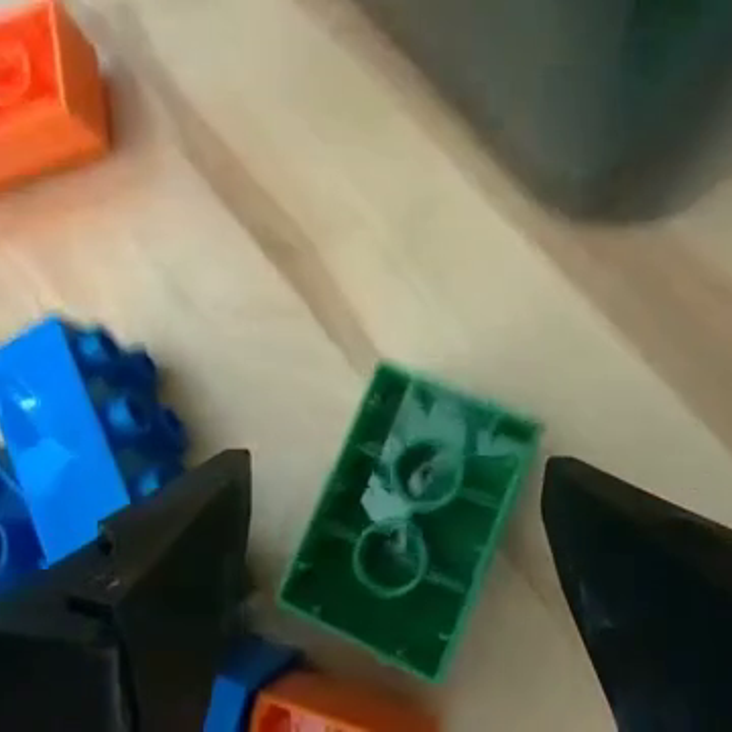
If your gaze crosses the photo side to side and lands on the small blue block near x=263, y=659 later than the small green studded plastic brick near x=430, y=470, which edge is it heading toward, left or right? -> Left.
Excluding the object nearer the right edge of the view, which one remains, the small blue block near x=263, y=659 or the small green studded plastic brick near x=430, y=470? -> The small blue block.
